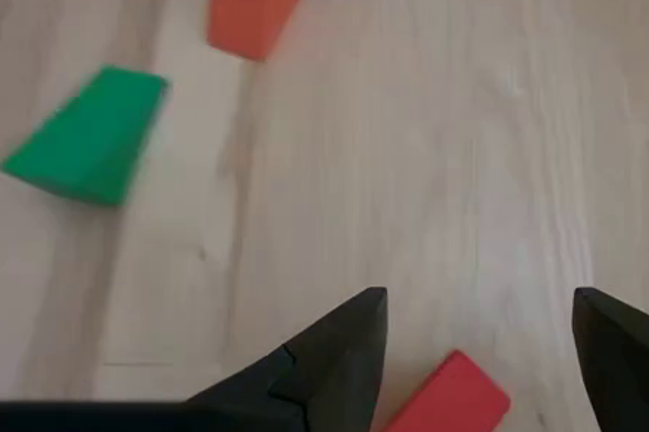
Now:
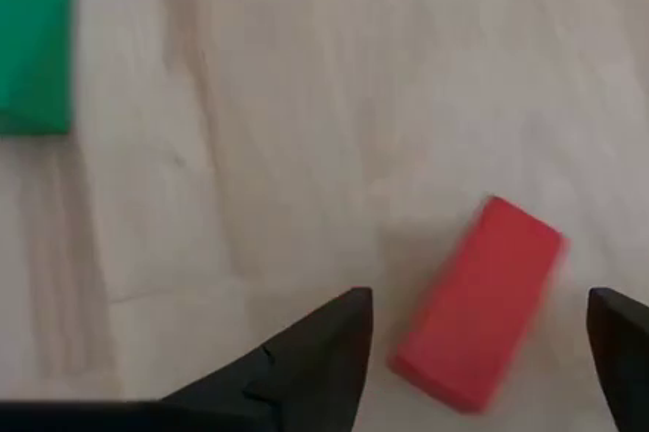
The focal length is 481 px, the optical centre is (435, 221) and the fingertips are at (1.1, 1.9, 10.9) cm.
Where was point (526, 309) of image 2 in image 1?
out of view
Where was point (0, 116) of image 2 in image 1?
[68, 187]
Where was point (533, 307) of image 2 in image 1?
out of view
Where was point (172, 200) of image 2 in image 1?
[187, 286]
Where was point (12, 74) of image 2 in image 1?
[91, 155]
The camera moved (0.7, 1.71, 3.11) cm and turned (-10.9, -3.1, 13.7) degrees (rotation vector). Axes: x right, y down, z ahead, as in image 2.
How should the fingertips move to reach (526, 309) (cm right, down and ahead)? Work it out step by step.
Match in image 1: out of view, so can't triangulate
Depth ≈ 13.6 cm
Right of the camera = (x - centre x) · depth / focal length = (526 - 435) · 13.6 / 481 = 2.6 cm
Down from the camera = (y - centre y) · depth / focal length = (309 - 221) · 13.6 / 481 = 2.5 cm
From the fingertips = (right, down, depth) - fingertips = (2.6, 2.5, 13.6) - (1.1, 1.9, 10.9) = (1.5, 0.6, 2.7) cm
If I closed now, would that point be between the fingertips? no
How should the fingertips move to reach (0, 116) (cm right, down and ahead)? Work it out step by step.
Match in image 1: (68, 187)
Lens distortion: small
Without the rotation = (68, 187) rotated by (10.9, 3.1, -13.7) degrees = (94, 181)
Disparity in x = 94 - 0 = 94 px
Pixels from centre = 94 - 435 = -341 px
Depth = (focal length · move right - pixels from centre · move ahead) / disparity = (481 · 0.7 - (-341) · 3.11) / 94 = (336.7 - (-1060.51)) / 94 = 1397.21 / 94 = 14.9 cm
Right of the camera = (x - centre x) · depth / focal length = (0 - 435) · 14.9 / 481 = -13.5 cm
Down from the camera = (y - centre y) · depth / focal length = (116 - 221) · 14.9 / 481 = -3.3 cm
From the fingertips = (right, down, depth) - fingertips = (-13.5, -3.3, 14.9) - (1.1, 1.9, 10.9) = (-14.6, -5.2, 4.0) cm
If I closed now, would that point be between the fingertips? no
